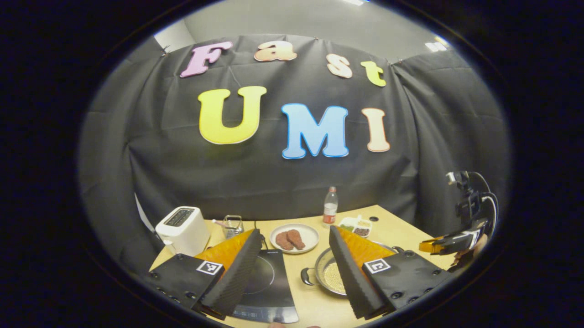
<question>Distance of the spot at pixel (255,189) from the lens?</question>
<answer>roughly 0.703 meters</answer>
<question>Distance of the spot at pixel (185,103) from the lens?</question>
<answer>roughly 0.564 meters</answer>
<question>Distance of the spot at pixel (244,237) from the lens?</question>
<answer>roughly 0.119 meters</answer>
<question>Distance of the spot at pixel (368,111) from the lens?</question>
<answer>roughly 0.737 meters</answer>
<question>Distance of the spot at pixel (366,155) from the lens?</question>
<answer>roughly 0.775 meters</answer>
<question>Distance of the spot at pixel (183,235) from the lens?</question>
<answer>roughly 0.345 meters</answer>
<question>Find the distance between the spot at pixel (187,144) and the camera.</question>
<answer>roughly 0.595 meters</answer>
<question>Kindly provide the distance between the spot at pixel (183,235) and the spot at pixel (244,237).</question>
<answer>roughly 0.445 meters</answer>
